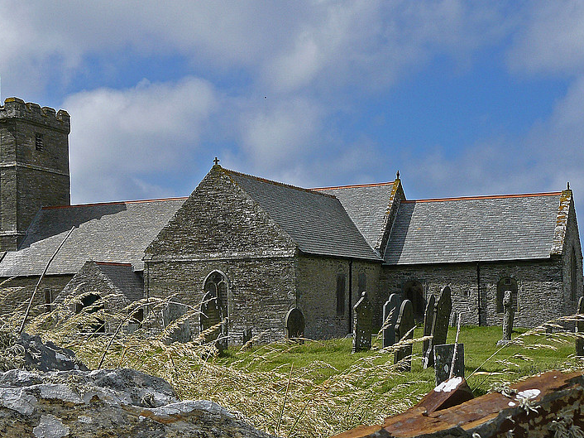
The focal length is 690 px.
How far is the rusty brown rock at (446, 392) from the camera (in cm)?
399.8
